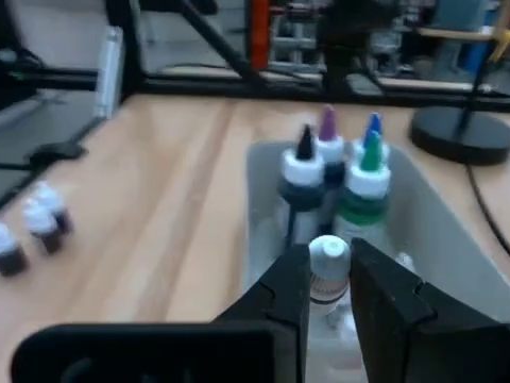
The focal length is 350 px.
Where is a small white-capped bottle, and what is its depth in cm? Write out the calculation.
Pixel: (46, 195)
Edge pixels: (37, 185), (72, 227)
Apparent size = sqrt((72 - 37)^2 + (227 - 185)^2) = 55 px
True size ≈ 4.7 cm
Depth = focal length * true size / apparent size = 350 * 4.7 / 55 = 29.9 cm
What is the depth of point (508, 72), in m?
3.444
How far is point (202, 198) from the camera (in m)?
0.361
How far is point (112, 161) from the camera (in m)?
0.415
